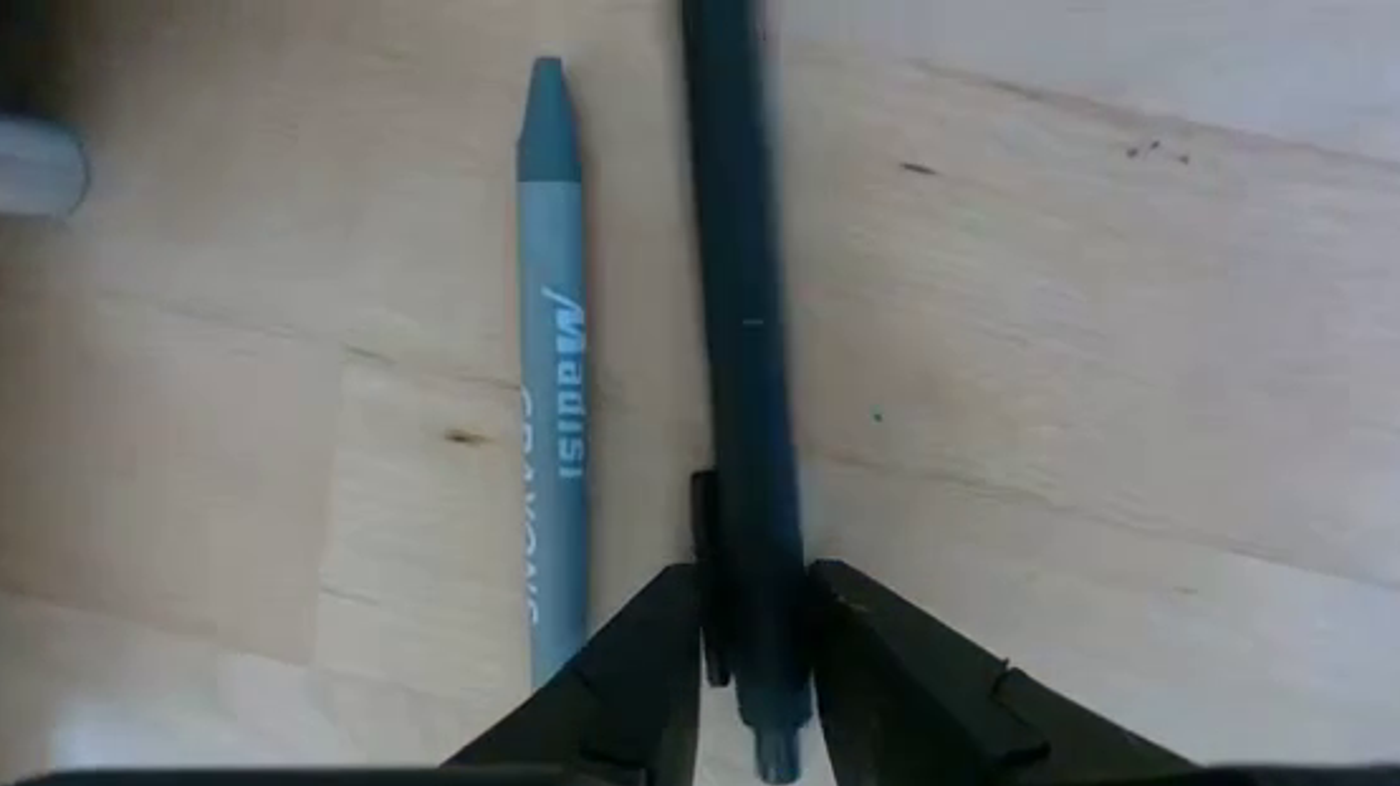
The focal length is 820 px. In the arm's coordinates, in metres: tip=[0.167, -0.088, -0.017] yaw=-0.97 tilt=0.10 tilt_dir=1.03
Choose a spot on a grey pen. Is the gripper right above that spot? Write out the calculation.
Grey pen: pixel (547, 150)
Going straight down, the gripper lands at: (745, 605)
Offset right in the picture ~ -0.024 m
Offset up in the picture ~ 0.058 m
Picture right, in the arm's axes = (cos(yaw), sin(yaw)) = (cos(-0.97), sin(-0.97)) = (0.565, -0.825)
Picture up, in the arm's axes = (-sin(yaw), cos(yaw)) = (0.825, 0.565)
Move = offset right * picture right + offset up * picture up = -0.024 * (0.565, -0.825) + 0.058 * (0.825, 0.565) = (0.034, 0.053) m
Goal = tip + move = (0.167, -0.088) + (0.034, 0.053) = (0.201, -0.035) m
Length of the move = sqrt(0.034**2 + 0.053**2) = 0.063 m
Lined up (within 0.02 m)? 0.063 >= 0.02, so no
